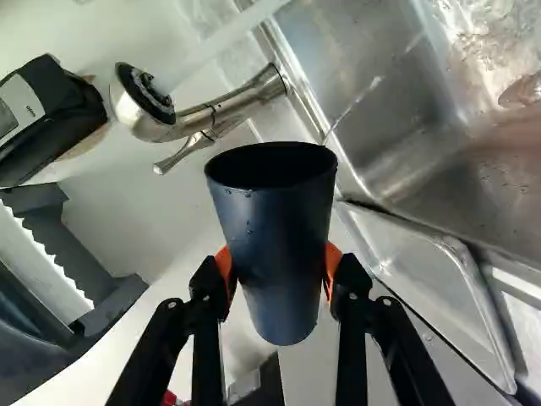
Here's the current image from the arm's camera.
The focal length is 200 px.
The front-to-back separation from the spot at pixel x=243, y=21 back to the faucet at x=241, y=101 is 0.176 metres.
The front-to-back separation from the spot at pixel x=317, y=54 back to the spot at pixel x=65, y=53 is 0.087 metres.
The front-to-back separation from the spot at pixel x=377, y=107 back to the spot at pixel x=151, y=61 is 0.095 metres.
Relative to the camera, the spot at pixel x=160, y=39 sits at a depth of 0.395 metres.
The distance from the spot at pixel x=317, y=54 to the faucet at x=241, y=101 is 0.131 metres.
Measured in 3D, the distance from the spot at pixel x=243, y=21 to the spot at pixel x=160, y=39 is 0.400 metres.
